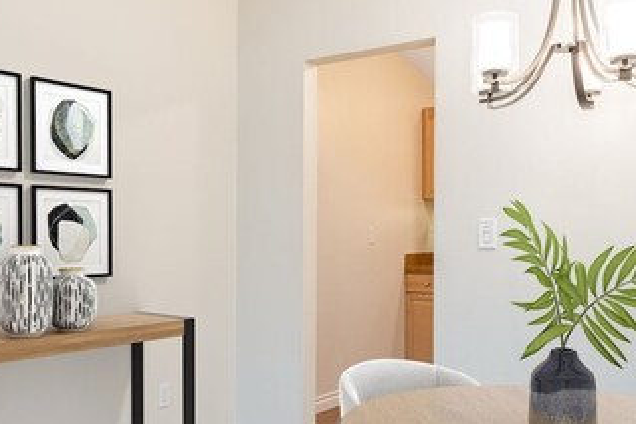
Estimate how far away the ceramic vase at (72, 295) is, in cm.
275.2
